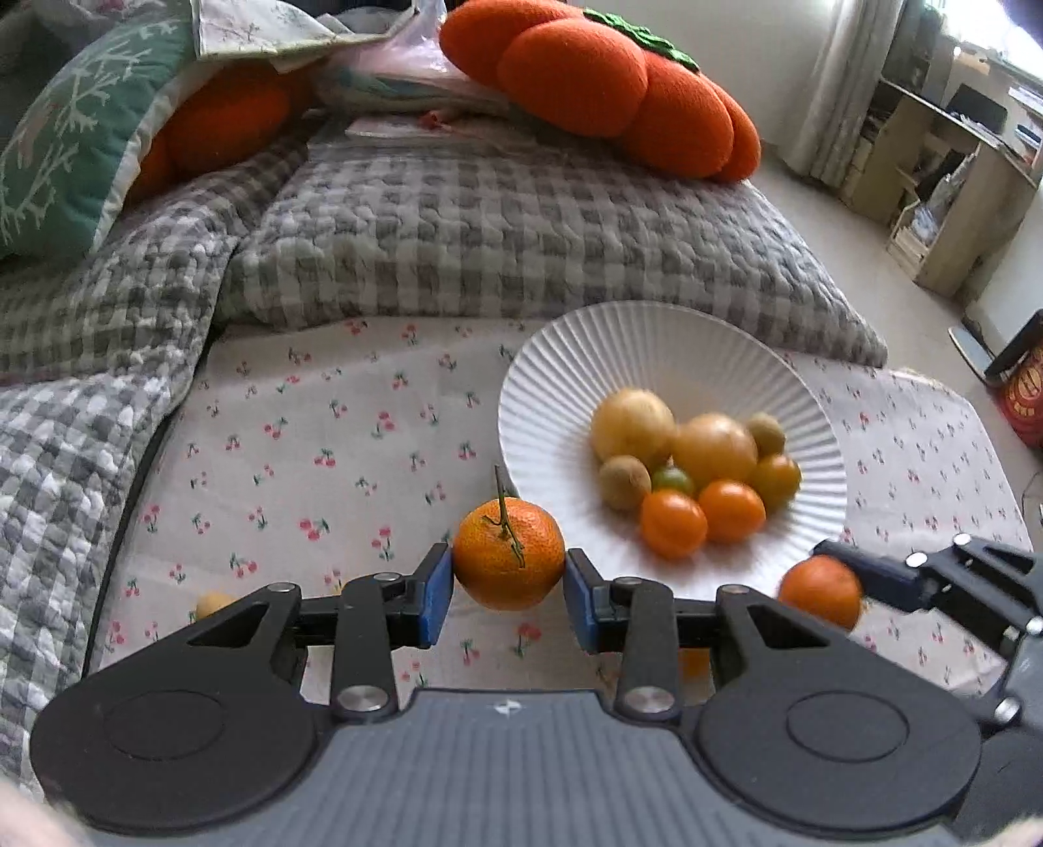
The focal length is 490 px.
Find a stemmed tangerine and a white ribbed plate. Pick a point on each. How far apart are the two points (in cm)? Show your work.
Stemmed tangerine: at (508, 554), depth ≈ 13.9 cm
White ribbed plate: at (651, 351), depth ≈ 31.1 cm
Offset in the image plane ≈ 13.5 cm
Depth offset = 31.1 - 13.9 = 17.2 cm
Total distance = √(offset in the image plane² + depth offset²) = √(13.5² + 17.2²) = 21.9 cm
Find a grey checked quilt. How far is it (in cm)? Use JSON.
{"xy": [521, 227], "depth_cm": 33.1}
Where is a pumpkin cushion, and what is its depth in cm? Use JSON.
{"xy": [607, 85], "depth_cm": 31.5}
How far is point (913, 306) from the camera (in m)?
1.219
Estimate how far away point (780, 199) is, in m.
1.528
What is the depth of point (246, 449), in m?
0.277
